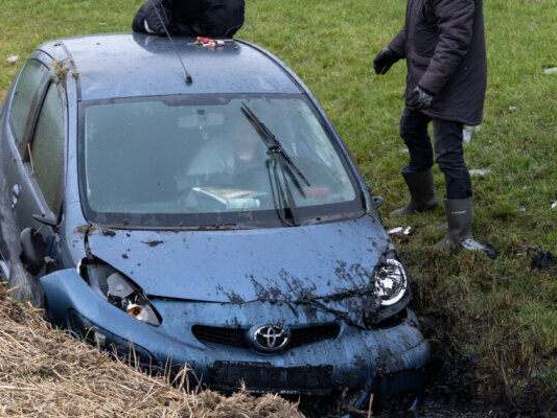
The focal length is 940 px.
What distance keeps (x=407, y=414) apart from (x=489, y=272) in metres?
1.73

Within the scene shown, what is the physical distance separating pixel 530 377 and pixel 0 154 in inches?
133

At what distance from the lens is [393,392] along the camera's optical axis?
13.7ft

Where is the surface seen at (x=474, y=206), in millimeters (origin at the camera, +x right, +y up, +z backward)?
(1429, 19, -6881)

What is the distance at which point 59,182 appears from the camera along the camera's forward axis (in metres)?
4.72

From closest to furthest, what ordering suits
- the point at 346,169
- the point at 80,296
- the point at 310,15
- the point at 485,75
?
the point at 80,296 < the point at 346,169 < the point at 485,75 < the point at 310,15

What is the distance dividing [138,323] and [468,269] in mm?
2576

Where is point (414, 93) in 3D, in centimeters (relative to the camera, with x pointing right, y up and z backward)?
(84, 72, -587)

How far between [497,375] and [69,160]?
7.88 feet

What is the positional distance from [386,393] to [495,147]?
4.06 m

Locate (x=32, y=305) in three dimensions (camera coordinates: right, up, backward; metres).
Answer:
(-1.19, -0.47, -4.55)

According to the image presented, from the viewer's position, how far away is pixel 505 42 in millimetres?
10271

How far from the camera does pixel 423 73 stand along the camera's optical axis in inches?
235

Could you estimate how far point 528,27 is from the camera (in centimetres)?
1075

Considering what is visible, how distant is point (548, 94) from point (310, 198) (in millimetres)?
4572

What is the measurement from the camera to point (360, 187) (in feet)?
16.4

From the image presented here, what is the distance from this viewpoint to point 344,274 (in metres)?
4.35

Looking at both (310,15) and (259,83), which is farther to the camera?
(310,15)

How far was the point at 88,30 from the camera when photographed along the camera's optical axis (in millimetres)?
12575

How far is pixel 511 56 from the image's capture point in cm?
982

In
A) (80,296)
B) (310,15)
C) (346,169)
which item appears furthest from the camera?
(310,15)

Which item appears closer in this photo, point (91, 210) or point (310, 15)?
point (91, 210)

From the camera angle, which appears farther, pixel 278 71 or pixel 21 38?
pixel 21 38
